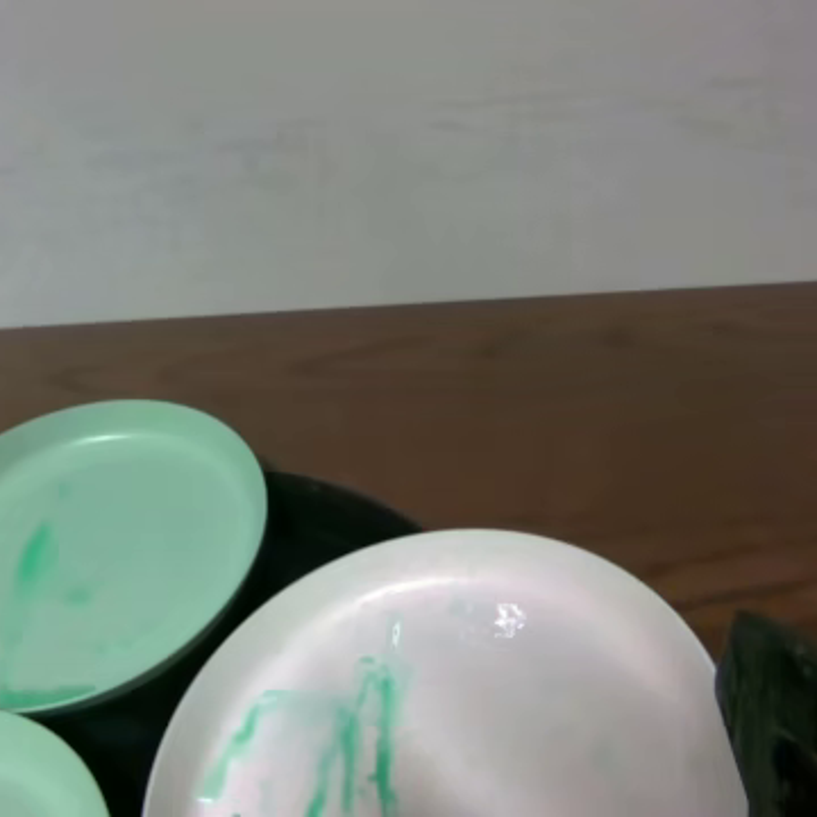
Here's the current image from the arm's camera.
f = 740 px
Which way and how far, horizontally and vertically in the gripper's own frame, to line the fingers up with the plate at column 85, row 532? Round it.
It's 13 cm left and 13 cm down in the gripper's frame.
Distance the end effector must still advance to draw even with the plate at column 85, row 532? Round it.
Approximately 23 cm.
